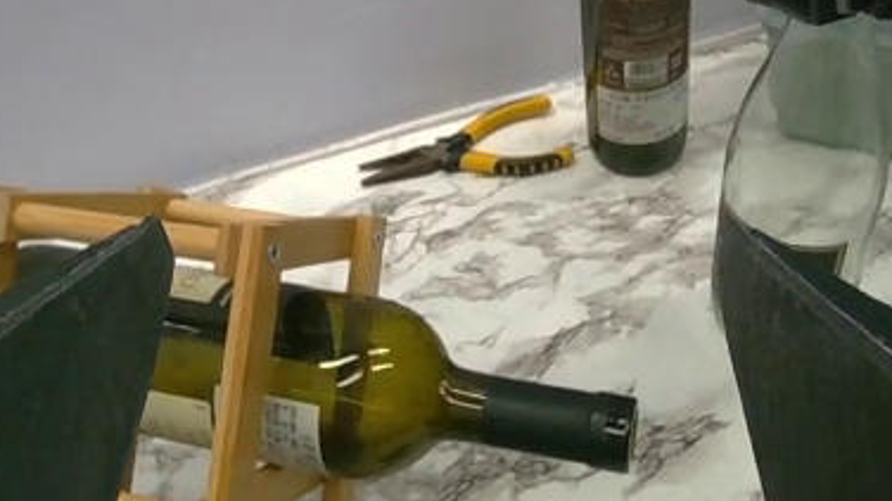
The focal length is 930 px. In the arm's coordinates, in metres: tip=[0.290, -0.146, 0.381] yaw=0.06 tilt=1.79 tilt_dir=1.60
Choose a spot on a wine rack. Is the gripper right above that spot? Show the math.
Wine rack: pixel (247, 245)
Where the gripper would land: below the image
Error right in the image ≈ -0.091 m
Error up in the image ≈ 0.136 m
Image right, in the arm's axes = (cos(yaw), sin(yaw)) = (cos(0.06), sin(0.06)) = (0.998, 0.060)
Image up, in the arm's axes = (-sin(yaw), cos(yaw)) = (-0.060, 0.998)
Move = error right × image right + error up × image up = -0.091 × (0.998, 0.060) + 0.136 × (-0.060, 0.998) = (-0.099, 0.130) m
Goal = tip + move = (0.290, -0.146) + (-0.099, 0.130) = (0.191, -0.016) m
Distance to move = √((-0.099)² + 0.130²) = 0.163 m
Lined up (within 0.02 m)? 0.163 ≥ 0.02, so no
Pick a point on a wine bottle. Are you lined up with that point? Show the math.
Wine bottle: pixel (805, 157)
Where the gripper would land: below the image
Error right in the image ≈ 0.146 m
Error up in the image ≈ 0.244 m
Image right, in the arm's axes = (cos(yaw), sin(yaw)) = (cos(0.06), sin(0.06)) = (0.998, 0.060)
Image up, in the arm's axes = (-sin(yaw), cos(yaw)) = (-0.060, 0.998)
Move = error right × image right + error up × image up = 0.146 × (0.998, 0.060) + 0.244 × (-0.060, 0.998) = (0.131, 0.252) m
Goal = tip + move = (0.290, -0.146) + (0.131, 0.252) = (0.421, 0.106) m
Distance to move = √(0.131² + 0.252²) = 0.284 m
Lined up (within 0.02 m)? 0.284 ≥ 0.02, so no
